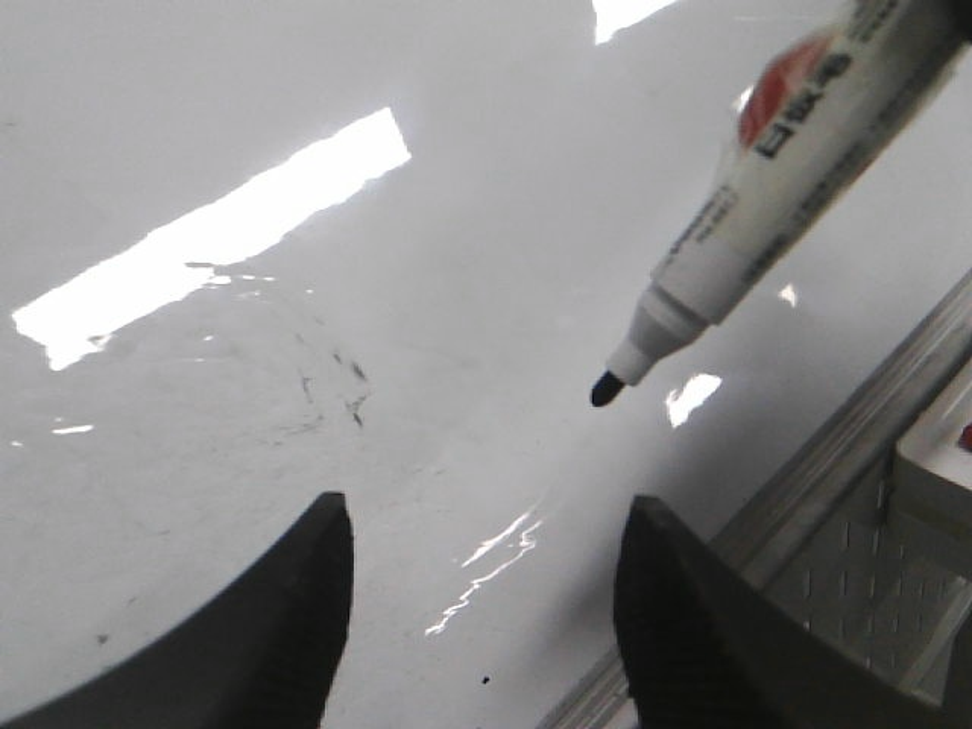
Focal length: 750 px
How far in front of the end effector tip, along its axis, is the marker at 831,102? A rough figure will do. 2 centimetres
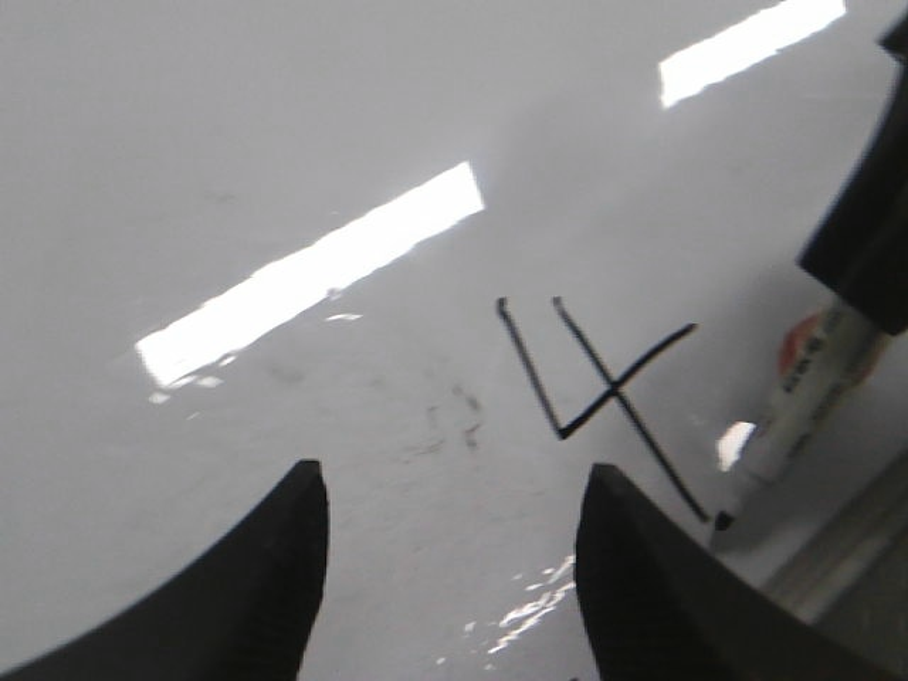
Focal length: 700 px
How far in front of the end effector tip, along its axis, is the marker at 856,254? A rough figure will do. 9 centimetres
